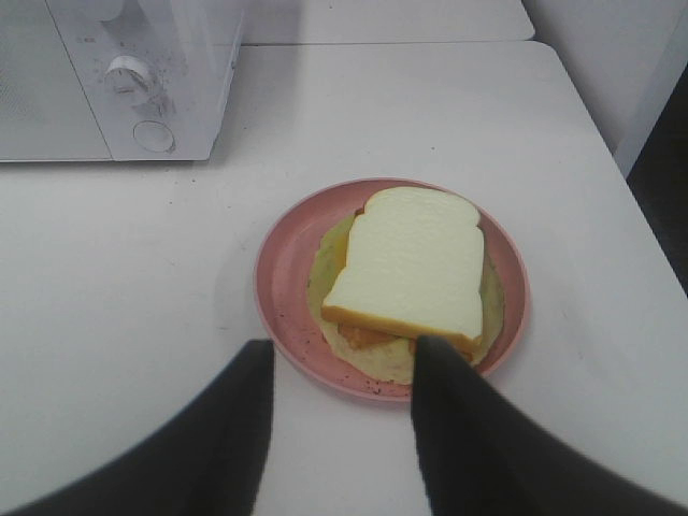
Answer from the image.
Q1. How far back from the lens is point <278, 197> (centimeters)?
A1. approximately 51.0 cm

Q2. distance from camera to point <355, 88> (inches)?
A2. approximately 24.9 in

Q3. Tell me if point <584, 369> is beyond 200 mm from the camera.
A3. yes

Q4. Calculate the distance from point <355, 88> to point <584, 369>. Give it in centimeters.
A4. approximately 39.6 cm

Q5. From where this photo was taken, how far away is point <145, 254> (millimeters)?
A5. approximately 465 mm

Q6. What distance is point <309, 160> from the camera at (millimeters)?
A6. approximately 545 mm

